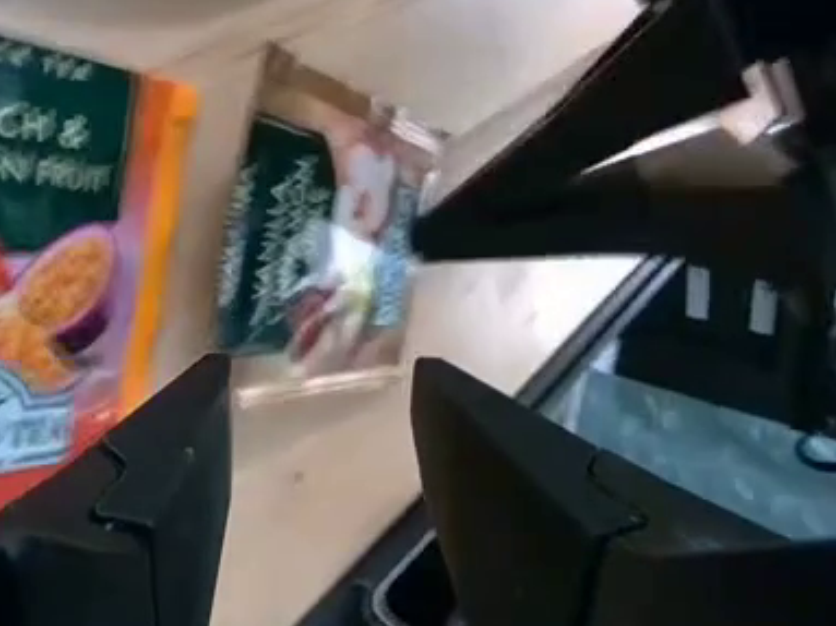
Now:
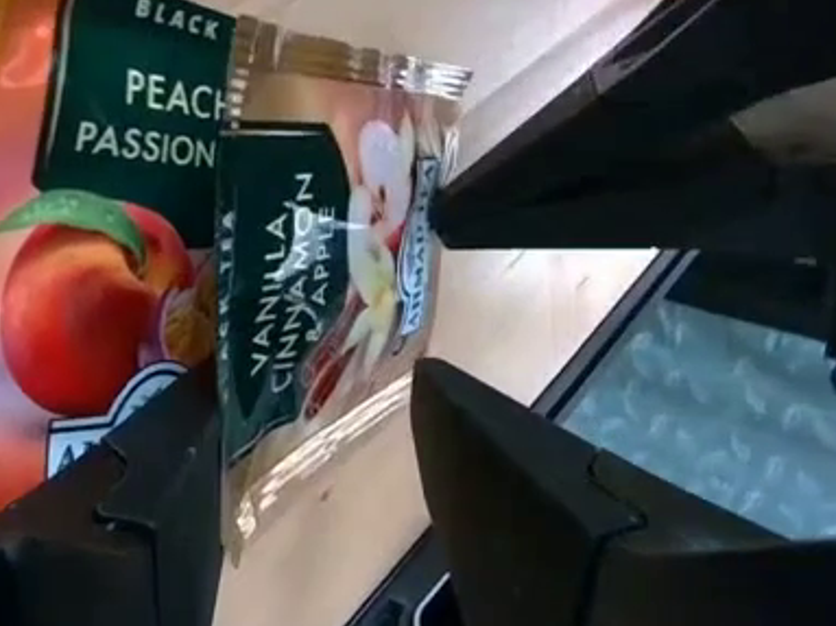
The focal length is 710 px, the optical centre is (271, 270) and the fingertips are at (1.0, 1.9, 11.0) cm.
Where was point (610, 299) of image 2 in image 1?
[558, 337]
